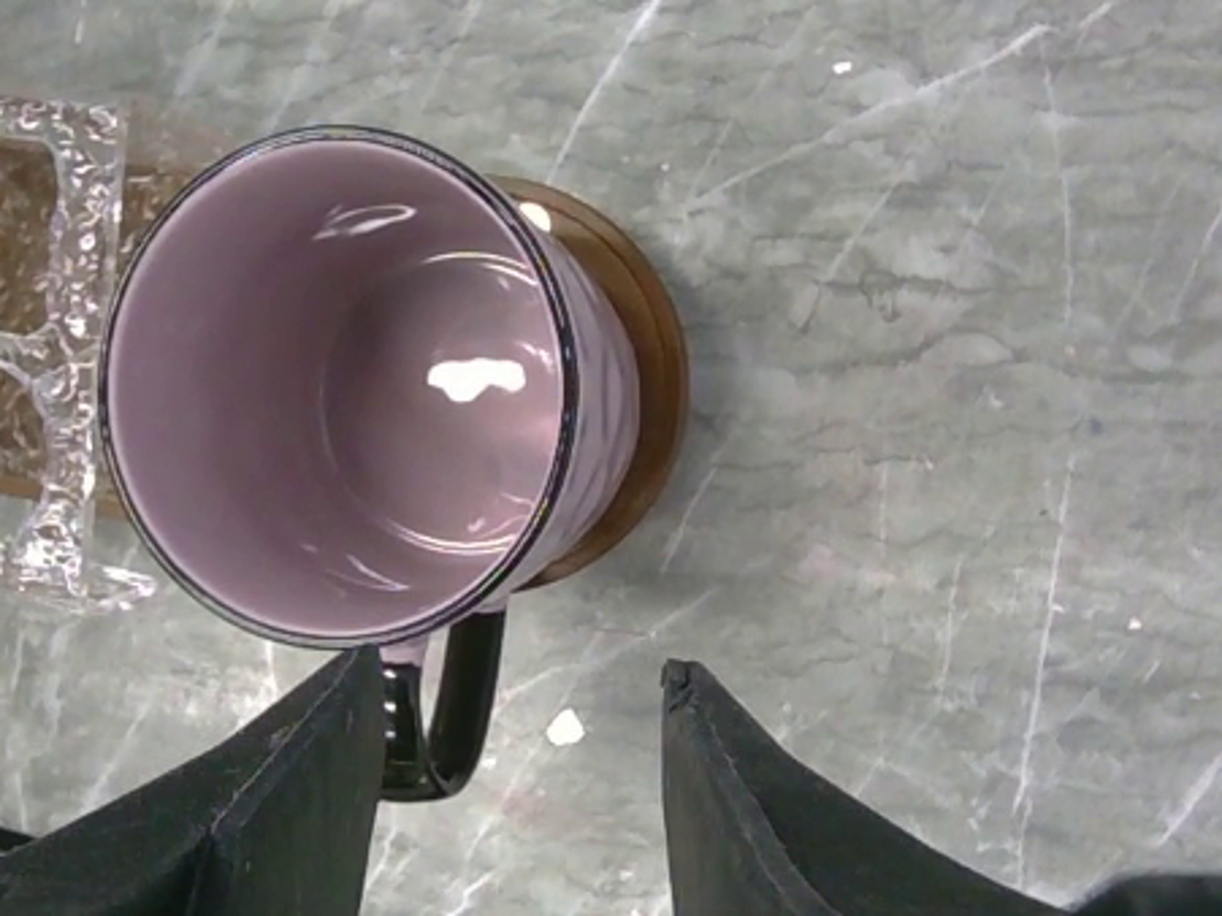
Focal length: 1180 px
**From this photo, how wide is the glossy purple mug at (367, 361), in centimetres? Round it. Reply in plain English.**
It measures about 9cm.

